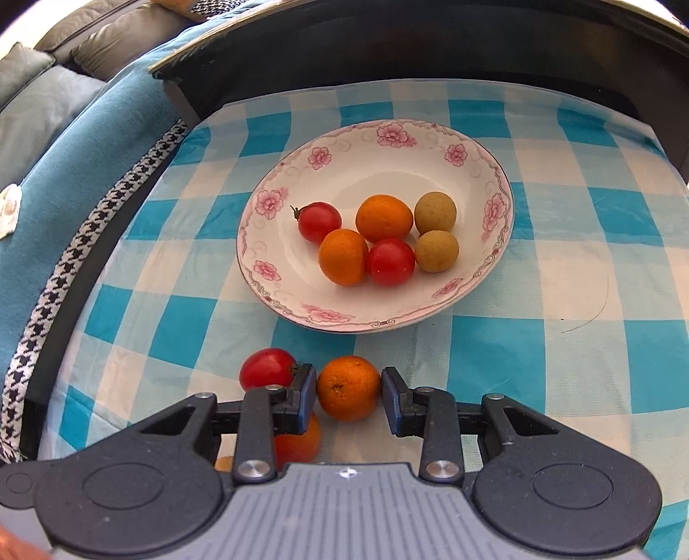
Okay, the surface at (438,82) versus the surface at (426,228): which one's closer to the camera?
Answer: surface at (426,228)
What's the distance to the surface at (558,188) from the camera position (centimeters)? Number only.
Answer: 19.3
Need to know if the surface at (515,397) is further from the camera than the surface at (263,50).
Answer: Nope.
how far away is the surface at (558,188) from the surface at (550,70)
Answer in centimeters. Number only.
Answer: 13.1
